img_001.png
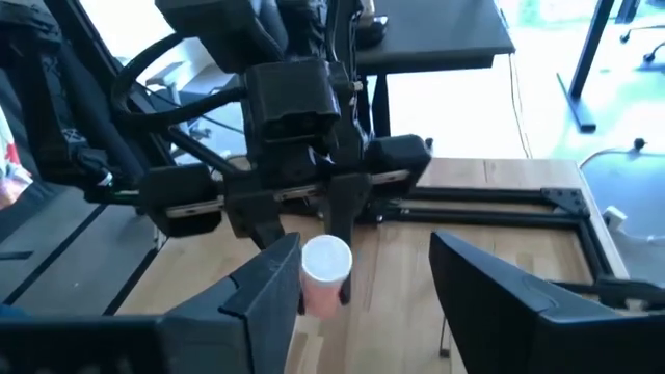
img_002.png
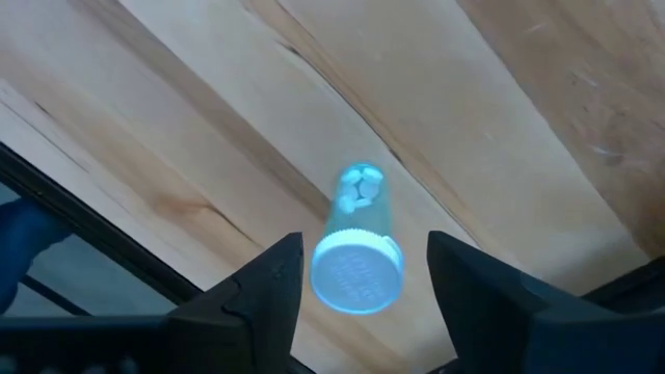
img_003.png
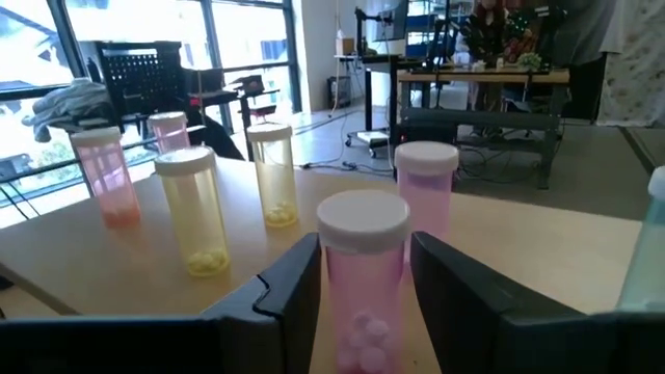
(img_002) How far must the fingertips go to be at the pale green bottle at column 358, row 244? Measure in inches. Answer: It's 0.8 inches.
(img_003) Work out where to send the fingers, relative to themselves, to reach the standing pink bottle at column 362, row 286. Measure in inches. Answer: Travel 0.2 inches to the left, 0.1 inches down and 0.7 inches back.
